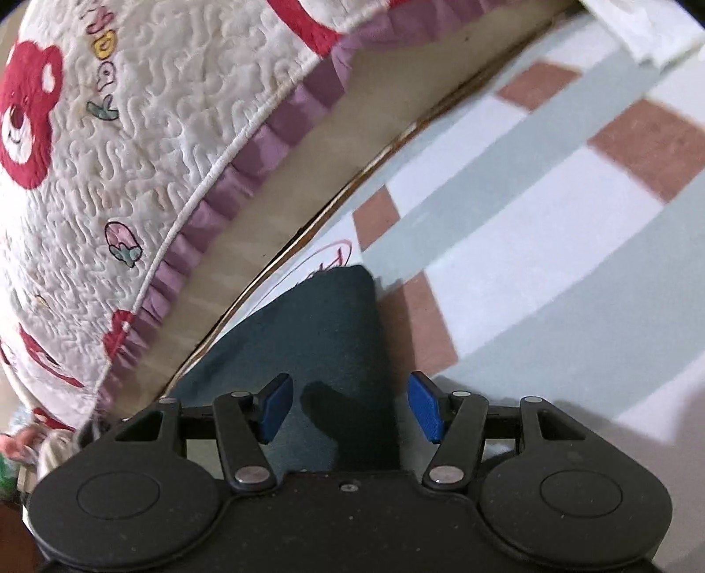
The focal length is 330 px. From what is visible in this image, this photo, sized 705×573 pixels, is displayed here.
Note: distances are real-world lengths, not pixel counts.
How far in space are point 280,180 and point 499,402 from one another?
32.1 cm

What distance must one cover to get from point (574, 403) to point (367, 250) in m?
0.203

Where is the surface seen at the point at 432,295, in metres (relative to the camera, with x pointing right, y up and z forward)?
(0.049, 0.005, 0.196)

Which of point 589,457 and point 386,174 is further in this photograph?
point 386,174

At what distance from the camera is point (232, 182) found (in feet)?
1.106

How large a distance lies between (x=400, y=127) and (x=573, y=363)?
30.2 cm

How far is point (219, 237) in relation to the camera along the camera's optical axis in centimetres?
39.3

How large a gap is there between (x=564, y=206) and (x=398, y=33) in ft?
0.667

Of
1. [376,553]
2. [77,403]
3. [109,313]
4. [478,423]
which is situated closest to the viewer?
[376,553]

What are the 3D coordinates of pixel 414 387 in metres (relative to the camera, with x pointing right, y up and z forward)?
(0.024, -0.032, 0.120)

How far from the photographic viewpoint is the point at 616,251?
11.7cm

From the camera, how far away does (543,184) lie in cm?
16.5

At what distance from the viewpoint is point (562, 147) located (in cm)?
16.3

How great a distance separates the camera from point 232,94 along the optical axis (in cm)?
27.0

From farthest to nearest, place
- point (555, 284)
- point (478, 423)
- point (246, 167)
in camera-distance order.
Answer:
point (246, 167) > point (555, 284) > point (478, 423)

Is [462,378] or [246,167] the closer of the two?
[462,378]

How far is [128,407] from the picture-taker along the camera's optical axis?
620mm

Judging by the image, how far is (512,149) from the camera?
0.646 feet

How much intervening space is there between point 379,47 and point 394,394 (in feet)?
0.908

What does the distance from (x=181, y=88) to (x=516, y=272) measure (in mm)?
348

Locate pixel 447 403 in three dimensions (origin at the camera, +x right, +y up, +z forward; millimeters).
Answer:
(30, -31, 96)

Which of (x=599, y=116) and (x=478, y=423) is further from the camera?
(x=599, y=116)

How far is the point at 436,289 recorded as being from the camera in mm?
196
